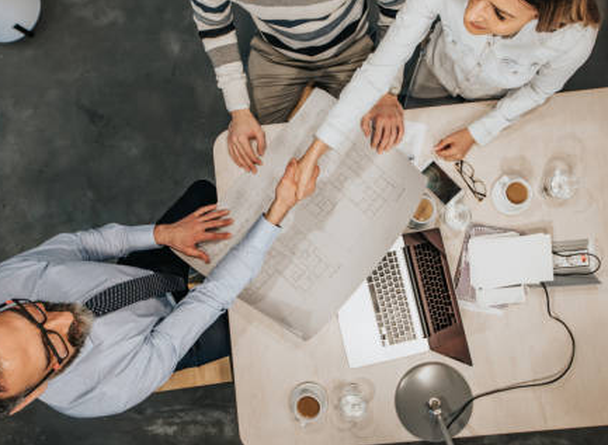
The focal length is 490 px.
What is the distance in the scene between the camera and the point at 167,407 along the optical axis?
85.9 inches

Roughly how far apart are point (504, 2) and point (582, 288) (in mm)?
816

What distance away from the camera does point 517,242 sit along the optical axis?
1322 millimetres

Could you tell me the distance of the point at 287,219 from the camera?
1.37 meters

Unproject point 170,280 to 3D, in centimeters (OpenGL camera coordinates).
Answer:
(-41, -18, -151)

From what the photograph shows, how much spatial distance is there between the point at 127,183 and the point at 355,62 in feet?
4.10

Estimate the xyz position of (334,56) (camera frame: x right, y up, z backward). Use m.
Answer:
(0.11, 0.56, -1.66)

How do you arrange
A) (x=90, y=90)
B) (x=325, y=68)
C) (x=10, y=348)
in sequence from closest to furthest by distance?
(x=10, y=348) → (x=325, y=68) → (x=90, y=90)

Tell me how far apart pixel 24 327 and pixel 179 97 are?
4.80 feet

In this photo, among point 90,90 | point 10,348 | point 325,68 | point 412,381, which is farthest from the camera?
point 90,90

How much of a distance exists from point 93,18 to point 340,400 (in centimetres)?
211

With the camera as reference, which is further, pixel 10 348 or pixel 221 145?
pixel 221 145

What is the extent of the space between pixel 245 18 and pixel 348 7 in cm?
104

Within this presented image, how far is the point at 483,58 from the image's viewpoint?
1318 mm

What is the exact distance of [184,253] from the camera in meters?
1.40

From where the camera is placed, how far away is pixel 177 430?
7.13 ft

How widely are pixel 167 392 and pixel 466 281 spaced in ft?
4.81

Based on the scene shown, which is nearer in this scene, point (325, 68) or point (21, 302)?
point (21, 302)

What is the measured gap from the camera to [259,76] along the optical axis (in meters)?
1.75

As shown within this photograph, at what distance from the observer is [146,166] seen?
2.33 m

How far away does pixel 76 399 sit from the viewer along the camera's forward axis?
1.28 m

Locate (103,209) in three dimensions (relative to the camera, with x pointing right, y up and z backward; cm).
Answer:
(-94, 6, -231)
